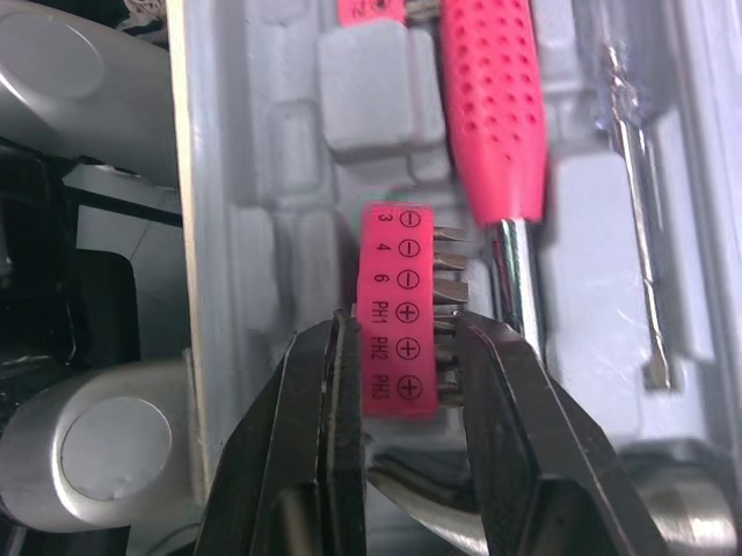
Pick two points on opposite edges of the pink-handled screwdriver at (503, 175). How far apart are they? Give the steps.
Actual size ≈ 1.9 cm
Endpoints: (461, 179), (544, 172)
Size in the image = √((544 − 461)² + (179 − 172)²) = 83 px
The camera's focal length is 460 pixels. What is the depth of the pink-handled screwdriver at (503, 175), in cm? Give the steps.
Distance from the camera = focal length × actual size / size in the image = 460 × 1.9 / 83 = 10.5 cm
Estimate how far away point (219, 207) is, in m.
0.117
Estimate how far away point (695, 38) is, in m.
0.098
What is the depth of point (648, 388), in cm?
10.0
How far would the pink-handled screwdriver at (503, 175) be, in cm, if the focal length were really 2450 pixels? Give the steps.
Distance from the camera = focal length × actual size / size in the image = 2450 × 1.9 / 83 = 56.1 cm
